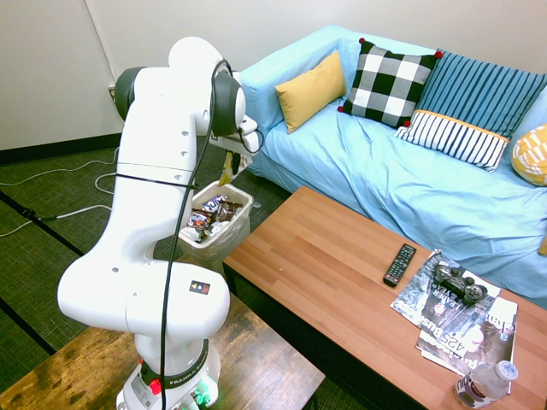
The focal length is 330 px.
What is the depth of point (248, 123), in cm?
106.1
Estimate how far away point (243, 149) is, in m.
1.081
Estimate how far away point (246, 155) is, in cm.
108.2
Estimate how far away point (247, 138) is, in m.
1.045
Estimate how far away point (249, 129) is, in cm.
104.5
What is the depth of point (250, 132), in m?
1.053
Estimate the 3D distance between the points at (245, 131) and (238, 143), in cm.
6.2
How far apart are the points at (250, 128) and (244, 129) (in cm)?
2.4
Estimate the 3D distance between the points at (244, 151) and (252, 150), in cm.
2.7
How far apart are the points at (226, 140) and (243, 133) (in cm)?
10.4
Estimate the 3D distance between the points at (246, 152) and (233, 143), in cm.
5.8
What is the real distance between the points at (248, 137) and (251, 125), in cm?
4.5
